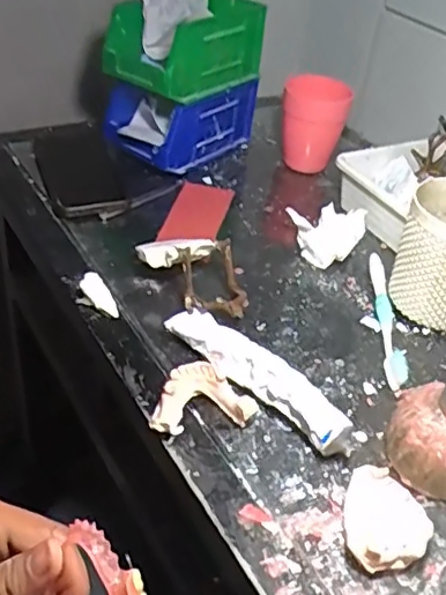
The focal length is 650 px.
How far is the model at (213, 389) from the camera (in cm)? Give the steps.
Edges: (148, 421), (259, 408)
Actual size parallel to the image plane: about 8.2 cm
Size in the image = sqrt((259 - 148)^2 + (421 - 408)^2) = 112 px
Depth = focal length * actual size / size in the image = 650 * 8.2 / 112 = 47.6 cm
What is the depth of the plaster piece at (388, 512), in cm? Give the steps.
Edges: (373, 465), (373, 574)
Actual size parallel to the image plane: about 7.0 cm
Size in the image = 574 - 465 = 109 px
Depth = focal length * actual size / size in the image = 650 * 7.0 / 109 = 41.7 cm
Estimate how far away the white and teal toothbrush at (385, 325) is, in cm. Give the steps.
Edges: (377, 253), (399, 390)
Actual size parallel to the image plane: about 12.6 cm
Size in the image = sqrt((399 - 377)^2 + (390 - 253)^2) = 139 px
Depth = focal length * actual size / size in the image = 650 * 12.6 / 139 = 58.9 cm
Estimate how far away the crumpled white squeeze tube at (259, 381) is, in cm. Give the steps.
Edges: (179, 312), (352, 447)
Actual size parallel to the image plane: about 17.1 cm
Size in the image = sqrt((352 - 179)^2 + (447 - 312)^2) = 219 px
Depth = focal length * actual size / size in the image = 650 * 17.1 / 219 = 50.8 cm
